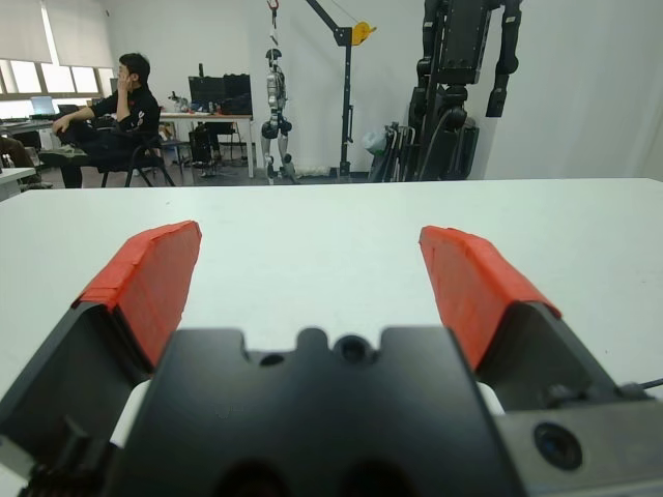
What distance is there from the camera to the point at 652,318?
0.288m

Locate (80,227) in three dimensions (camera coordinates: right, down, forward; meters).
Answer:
(-0.352, -0.051, 0.471)

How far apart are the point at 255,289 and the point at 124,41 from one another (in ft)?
17.040

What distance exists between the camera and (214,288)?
32.4 cm

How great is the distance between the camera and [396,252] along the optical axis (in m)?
0.412

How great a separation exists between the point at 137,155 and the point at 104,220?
2285mm

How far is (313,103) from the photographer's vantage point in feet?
9.887

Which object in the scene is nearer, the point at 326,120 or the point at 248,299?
the point at 248,299

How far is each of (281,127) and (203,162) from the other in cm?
152.1

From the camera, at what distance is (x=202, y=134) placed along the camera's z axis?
3.827 m

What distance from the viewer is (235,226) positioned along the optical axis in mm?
488

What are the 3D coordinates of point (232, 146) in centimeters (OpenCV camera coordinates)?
(-106.2, -153.2, 418.1)

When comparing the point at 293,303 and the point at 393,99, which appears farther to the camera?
the point at 393,99

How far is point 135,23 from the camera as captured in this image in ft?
12.650

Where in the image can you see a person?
(114, 110)

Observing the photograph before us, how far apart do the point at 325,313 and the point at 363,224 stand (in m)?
0.250

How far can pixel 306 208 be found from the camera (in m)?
0.573

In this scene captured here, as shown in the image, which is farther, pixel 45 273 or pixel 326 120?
pixel 326 120
